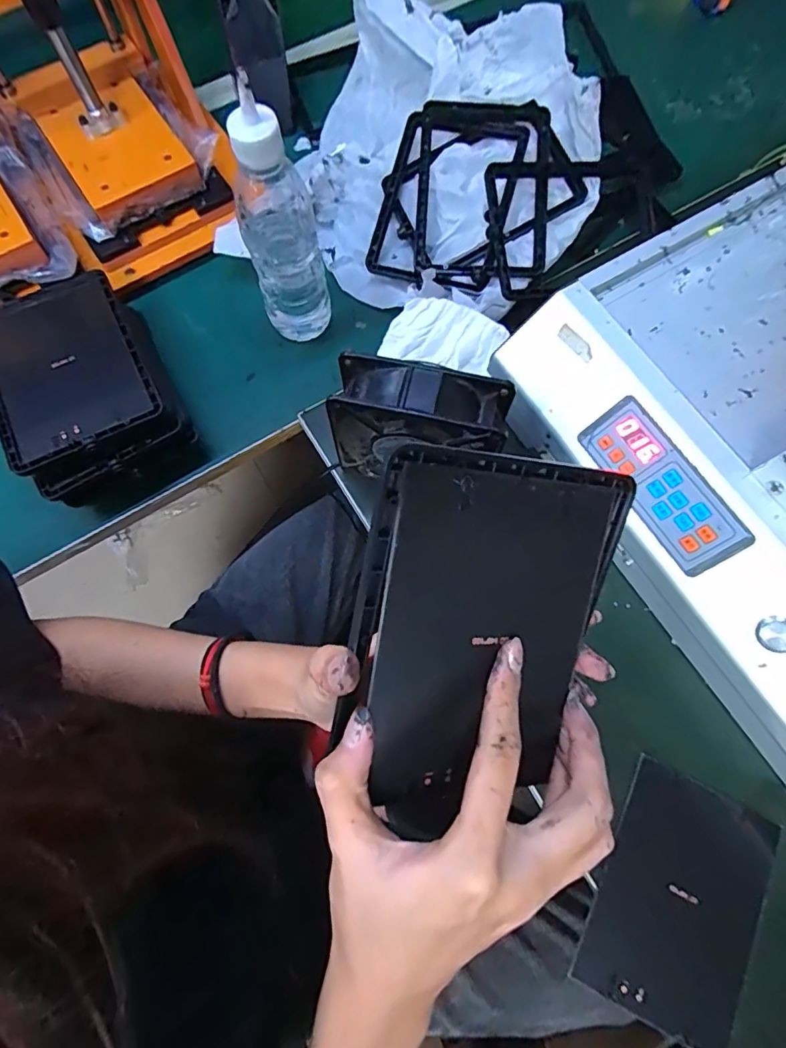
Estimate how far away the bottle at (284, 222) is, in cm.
40.1
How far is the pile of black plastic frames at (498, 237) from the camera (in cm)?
47.2
